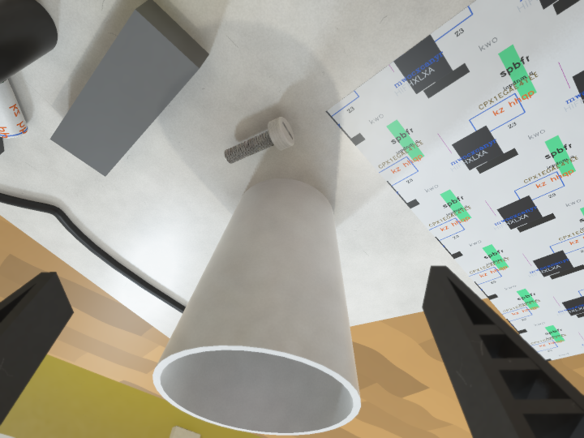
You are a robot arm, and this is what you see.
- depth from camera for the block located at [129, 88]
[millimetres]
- The block located at [129, 88] sits about 171 millimeters away.
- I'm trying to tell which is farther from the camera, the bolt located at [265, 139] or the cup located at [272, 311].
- the bolt
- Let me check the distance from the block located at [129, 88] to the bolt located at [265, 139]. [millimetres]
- approx 66 millimeters
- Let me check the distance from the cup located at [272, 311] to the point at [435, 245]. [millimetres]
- approx 142 millimeters
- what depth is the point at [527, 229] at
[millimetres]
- Approximately 226 millimeters.
